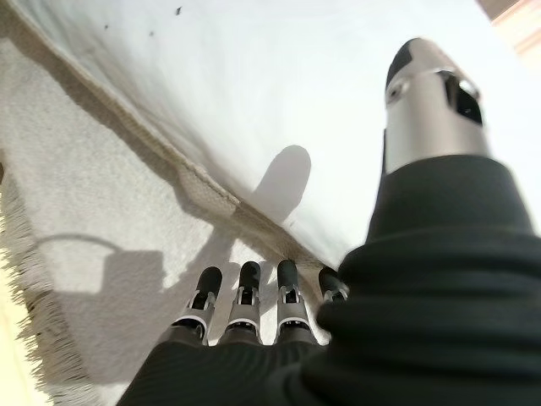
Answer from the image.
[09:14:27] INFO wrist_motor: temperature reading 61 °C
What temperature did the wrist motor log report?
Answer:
The log reported a wrist motor temperature of 61 °C.
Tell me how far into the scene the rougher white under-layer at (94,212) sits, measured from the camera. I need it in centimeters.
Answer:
17.0 cm
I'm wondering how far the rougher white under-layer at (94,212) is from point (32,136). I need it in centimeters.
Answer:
6.5 cm
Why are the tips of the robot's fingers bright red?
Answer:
The tips of the robot's fingers are black, not bright red.
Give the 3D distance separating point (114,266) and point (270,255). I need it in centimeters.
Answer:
10.1 cm
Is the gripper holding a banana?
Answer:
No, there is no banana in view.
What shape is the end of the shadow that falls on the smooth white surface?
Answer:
Rounded, like a fingertip
